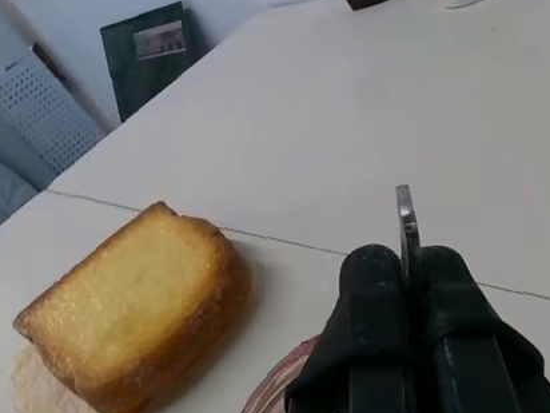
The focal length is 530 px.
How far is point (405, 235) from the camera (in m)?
0.090
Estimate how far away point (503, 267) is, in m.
0.221
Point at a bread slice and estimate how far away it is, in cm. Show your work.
Location: (155, 297)
Edge pixels: (59, 378), (226, 239)
Apparent span = √((226 - 59)² + (378 - 239)²) = 217 px
Real span ≈ 10.4 cm
Distance = focal length · real span / apparent span = 530 · 10.4 / 217 = 25.4 cm
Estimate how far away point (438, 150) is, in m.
0.306
